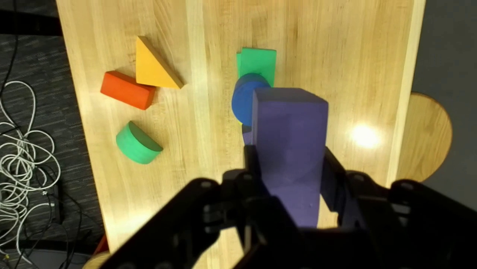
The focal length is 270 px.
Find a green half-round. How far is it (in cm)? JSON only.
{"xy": [136, 146], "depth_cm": 47.5}
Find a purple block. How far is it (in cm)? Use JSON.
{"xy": [293, 130], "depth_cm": 15.1}
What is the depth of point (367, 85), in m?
0.500
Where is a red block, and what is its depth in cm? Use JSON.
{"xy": [127, 89], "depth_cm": 44.5}
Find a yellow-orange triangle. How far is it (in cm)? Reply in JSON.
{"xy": [152, 67], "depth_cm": 43.8}
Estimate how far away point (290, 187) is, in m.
0.155
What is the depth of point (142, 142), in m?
0.479
